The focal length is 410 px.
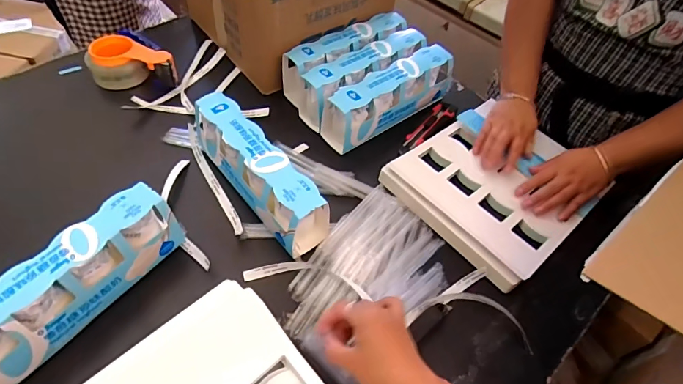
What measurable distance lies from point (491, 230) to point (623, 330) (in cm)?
27.9

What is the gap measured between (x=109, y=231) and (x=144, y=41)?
446 mm

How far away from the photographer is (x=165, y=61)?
0.743 metres

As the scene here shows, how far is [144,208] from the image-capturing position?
1.671ft

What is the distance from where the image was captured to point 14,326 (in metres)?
0.425

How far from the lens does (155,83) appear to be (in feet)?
2.523

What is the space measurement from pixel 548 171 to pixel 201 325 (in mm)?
561

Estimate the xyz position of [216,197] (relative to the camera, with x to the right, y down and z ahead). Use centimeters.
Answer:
(-19.7, 0.9, 64.4)

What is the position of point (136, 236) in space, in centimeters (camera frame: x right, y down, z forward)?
(-25.4, 5.5, 50.8)

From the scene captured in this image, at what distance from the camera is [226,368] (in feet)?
1.395

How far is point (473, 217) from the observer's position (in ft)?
2.093

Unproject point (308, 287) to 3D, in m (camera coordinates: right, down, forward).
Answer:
(-0.046, 0.131, 0.561)

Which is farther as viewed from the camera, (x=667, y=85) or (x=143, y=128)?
(x=143, y=128)

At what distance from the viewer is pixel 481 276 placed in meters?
0.593

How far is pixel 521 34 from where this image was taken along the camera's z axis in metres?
0.692

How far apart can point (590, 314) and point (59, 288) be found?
2.237ft

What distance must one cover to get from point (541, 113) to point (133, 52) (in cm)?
75.1

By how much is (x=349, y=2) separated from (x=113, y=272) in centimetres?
59.7

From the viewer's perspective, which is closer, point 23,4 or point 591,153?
point 591,153

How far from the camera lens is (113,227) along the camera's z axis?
0.485 metres

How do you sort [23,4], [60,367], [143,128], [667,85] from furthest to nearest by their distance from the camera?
[23,4]
[143,128]
[667,85]
[60,367]

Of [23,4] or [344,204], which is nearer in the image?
[344,204]

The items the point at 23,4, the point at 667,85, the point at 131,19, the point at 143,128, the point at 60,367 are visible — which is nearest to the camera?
the point at 60,367
